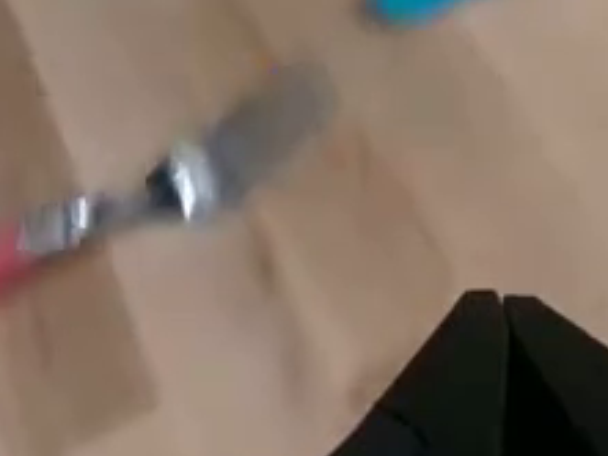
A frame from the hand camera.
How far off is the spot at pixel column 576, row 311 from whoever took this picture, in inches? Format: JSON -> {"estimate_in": 9.5}
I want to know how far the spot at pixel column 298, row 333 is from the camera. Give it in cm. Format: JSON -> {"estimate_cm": 25.3}
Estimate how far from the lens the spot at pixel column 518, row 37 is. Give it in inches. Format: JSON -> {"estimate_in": 11.2}
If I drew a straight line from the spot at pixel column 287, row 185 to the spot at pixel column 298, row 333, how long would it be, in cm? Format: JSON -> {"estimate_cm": 4.8}
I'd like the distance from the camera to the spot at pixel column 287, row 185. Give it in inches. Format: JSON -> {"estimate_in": 10.8}
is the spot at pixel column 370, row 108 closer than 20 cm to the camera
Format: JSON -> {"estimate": false}
